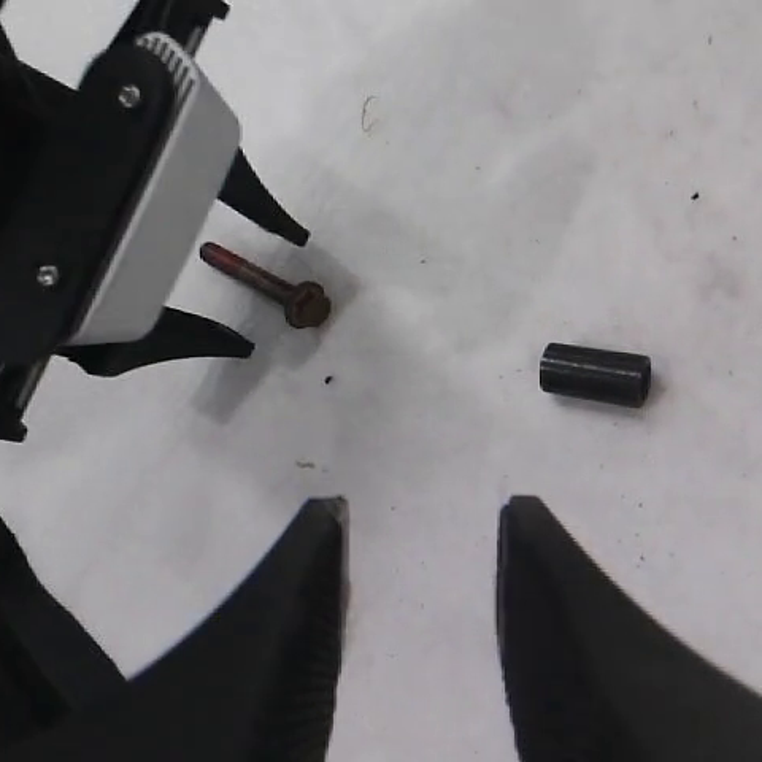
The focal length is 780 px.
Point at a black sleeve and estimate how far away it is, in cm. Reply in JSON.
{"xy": [597, 377], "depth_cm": 25.6}
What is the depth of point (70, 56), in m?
0.43
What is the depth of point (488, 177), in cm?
30.5
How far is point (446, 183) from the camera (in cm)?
31.2
